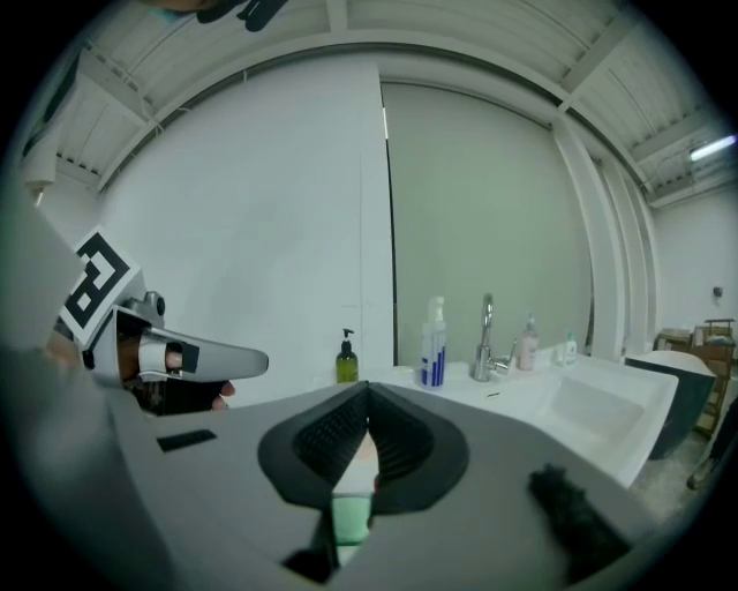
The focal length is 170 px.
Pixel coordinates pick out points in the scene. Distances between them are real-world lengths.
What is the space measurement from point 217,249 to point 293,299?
1.297 feet

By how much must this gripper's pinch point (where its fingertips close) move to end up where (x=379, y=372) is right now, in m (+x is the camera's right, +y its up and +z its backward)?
(0.031, -0.168, -0.382)

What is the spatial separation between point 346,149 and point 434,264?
1.881ft

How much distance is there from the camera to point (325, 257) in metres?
0.514

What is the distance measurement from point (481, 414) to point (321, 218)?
59.1 centimetres

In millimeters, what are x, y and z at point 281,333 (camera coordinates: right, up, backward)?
(-285, -112, -507)

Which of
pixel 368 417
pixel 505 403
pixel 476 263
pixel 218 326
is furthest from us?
pixel 476 263

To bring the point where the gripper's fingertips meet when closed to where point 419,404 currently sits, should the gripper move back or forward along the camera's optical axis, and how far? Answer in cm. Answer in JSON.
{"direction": "back", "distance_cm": 2.7}

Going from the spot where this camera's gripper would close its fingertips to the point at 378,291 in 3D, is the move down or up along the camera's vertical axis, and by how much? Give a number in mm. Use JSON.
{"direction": "up", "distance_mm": 71}

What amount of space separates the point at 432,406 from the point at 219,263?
2.512ft

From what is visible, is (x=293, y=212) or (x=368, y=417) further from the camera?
(x=293, y=212)

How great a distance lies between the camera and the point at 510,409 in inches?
14.56

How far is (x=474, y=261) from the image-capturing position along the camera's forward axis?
2.297ft

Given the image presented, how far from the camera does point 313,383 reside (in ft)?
1.452

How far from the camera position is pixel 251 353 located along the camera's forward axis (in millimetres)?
127

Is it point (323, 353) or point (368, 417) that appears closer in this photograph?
point (368, 417)

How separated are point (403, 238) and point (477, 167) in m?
0.626

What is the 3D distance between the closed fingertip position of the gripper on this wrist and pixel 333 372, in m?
0.422

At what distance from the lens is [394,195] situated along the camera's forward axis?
694 millimetres

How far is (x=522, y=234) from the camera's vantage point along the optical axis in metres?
0.714

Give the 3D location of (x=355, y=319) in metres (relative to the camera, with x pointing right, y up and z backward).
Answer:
(-0.048, -0.064, -0.507)

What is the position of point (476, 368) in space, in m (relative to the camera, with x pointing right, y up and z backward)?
(0.312, -0.211, -0.447)

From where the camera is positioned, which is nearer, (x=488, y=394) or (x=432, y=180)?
(x=488, y=394)

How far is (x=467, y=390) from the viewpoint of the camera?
0.399 metres

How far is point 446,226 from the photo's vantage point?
700 millimetres

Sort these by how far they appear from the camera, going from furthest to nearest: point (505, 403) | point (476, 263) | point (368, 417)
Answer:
point (476, 263), point (505, 403), point (368, 417)

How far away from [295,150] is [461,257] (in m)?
0.825
